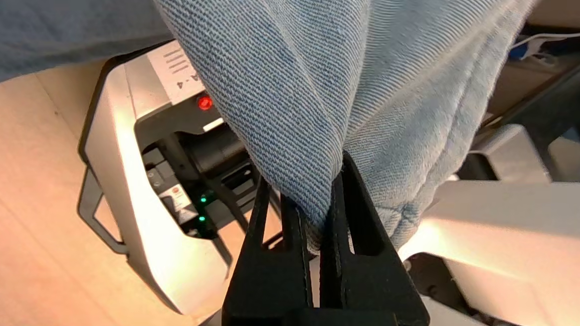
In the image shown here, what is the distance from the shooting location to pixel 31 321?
0.790 metres

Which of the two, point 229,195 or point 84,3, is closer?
point 84,3

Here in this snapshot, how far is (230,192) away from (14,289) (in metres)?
0.606

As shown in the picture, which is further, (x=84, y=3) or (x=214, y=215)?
(x=214, y=215)

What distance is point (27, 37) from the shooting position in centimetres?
25.0

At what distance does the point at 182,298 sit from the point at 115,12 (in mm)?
625

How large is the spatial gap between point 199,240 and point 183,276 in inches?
3.50

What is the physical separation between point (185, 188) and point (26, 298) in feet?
1.742

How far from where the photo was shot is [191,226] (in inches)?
27.53

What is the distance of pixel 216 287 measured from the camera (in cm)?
79.0

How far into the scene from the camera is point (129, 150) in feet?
1.797

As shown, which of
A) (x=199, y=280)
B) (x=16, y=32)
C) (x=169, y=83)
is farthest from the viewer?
(x=199, y=280)

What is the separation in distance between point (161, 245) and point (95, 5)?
492 millimetres

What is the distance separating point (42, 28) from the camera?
0.251 metres

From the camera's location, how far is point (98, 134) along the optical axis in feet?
1.762

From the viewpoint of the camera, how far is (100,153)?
55.3 cm

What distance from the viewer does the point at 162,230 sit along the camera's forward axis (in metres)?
0.634

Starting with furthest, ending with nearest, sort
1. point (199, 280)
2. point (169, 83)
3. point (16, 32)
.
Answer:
point (199, 280) > point (169, 83) > point (16, 32)

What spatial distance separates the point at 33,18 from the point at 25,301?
2.760ft

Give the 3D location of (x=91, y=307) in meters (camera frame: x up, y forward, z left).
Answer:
(-0.389, 0.851, 0.535)

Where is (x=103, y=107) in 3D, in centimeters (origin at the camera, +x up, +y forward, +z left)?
(9.0, 51.7, 30.4)

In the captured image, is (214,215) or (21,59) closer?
(21,59)

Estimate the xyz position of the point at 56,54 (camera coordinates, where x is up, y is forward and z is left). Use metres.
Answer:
(0.100, 0.291, 0.216)
